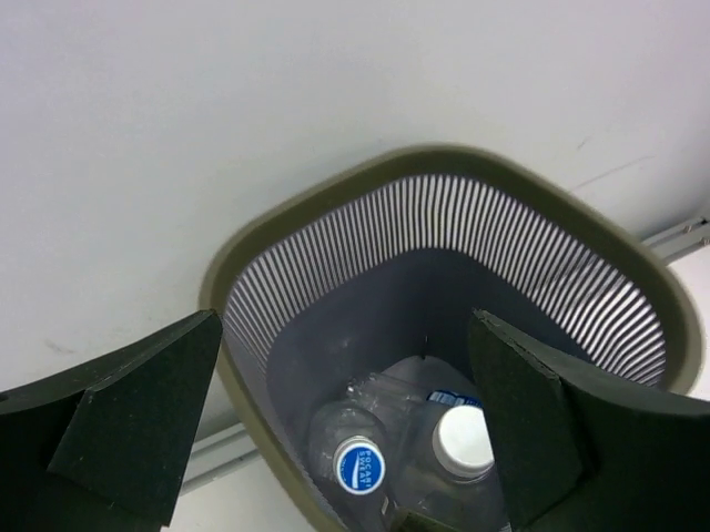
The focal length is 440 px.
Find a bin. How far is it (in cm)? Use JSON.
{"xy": [363, 276], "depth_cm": 40.6}
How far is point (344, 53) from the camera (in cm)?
30.1
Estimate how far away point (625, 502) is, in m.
0.065
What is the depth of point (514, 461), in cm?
10.7
